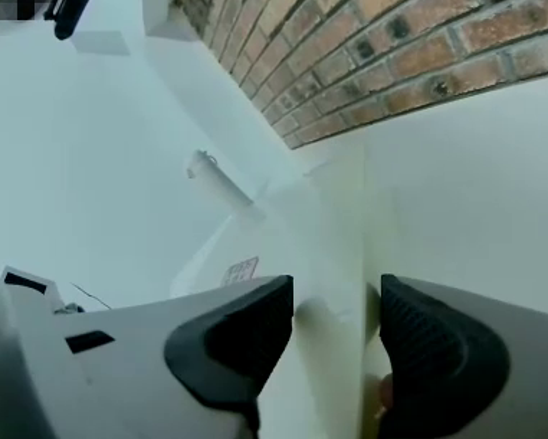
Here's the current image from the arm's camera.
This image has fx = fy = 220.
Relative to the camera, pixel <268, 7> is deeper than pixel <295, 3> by 5.2 cm.
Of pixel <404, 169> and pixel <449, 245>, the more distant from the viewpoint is pixel <404, 169>.
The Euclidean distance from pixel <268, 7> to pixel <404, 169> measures 47.5 cm.
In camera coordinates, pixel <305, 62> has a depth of 42.4 cm.
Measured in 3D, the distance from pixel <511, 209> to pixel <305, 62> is 50.0 cm.
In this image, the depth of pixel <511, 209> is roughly 13.1 cm.
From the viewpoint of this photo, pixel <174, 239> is 78.2 cm away.
